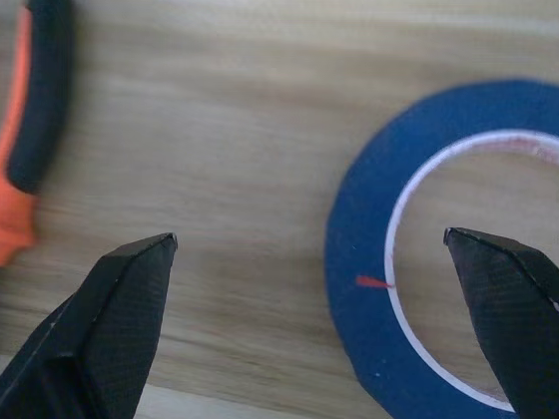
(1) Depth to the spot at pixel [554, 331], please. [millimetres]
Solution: 64 mm.
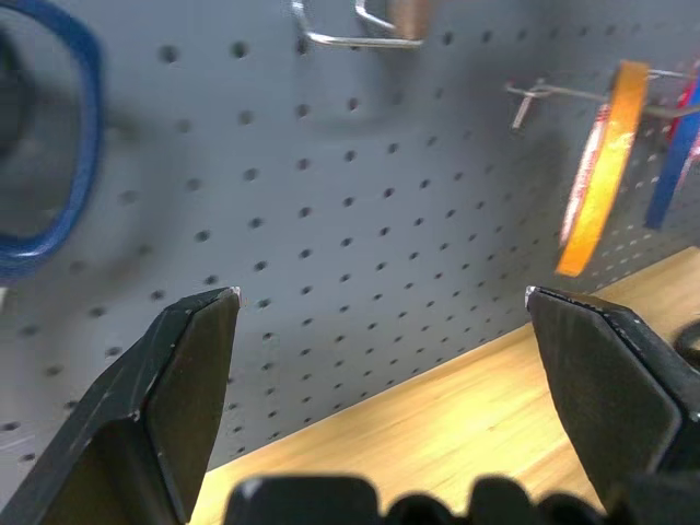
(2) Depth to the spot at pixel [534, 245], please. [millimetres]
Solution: 341 mm.
